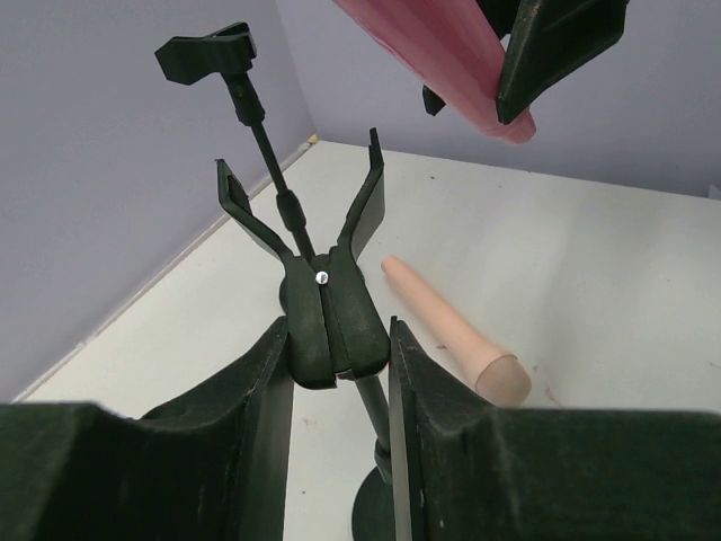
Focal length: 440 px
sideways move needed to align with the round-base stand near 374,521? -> Right by 0.015 meters
